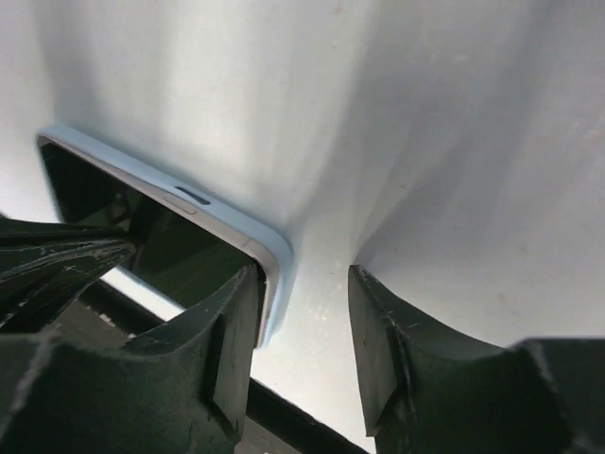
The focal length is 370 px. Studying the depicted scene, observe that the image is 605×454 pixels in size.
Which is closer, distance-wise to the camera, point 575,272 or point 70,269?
point 575,272

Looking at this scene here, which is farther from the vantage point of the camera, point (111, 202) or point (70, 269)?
point (111, 202)

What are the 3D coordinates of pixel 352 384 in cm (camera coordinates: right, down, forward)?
(2.5, 8.4, 18.8)

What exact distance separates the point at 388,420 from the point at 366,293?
39 mm

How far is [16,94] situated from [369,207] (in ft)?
0.680

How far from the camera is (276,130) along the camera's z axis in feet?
0.466

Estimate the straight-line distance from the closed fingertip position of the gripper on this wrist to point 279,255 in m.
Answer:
0.014

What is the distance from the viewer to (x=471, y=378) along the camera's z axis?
1.70 inches

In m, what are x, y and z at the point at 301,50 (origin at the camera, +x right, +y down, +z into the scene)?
(-0.001, -0.057, 0.124)

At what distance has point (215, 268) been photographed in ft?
0.573

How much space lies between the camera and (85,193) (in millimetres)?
201

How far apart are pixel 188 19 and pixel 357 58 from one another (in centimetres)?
6.8

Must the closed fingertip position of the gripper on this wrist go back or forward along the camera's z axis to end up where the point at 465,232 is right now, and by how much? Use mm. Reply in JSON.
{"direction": "back", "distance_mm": 24}

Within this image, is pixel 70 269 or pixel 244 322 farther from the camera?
pixel 70 269

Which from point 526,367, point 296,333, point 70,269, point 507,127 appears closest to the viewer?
point 526,367

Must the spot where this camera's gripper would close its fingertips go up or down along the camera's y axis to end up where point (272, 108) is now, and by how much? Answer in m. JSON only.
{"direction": "up", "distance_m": 0.059}

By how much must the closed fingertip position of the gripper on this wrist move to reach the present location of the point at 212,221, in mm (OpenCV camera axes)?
(-38, -16, 13)

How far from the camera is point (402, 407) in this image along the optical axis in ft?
0.217

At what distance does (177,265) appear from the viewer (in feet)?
0.621

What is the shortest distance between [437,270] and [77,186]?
188 mm

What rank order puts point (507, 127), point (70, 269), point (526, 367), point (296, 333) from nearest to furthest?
point (526, 367) < point (507, 127) < point (70, 269) < point (296, 333)

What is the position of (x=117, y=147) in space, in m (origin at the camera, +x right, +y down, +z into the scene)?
(-0.094, -0.037, 0.189)

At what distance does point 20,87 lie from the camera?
0.203 m

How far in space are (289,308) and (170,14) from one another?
0.136 meters

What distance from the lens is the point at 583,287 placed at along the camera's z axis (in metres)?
0.116

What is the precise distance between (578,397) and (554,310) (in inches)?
4.38

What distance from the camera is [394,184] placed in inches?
5.12
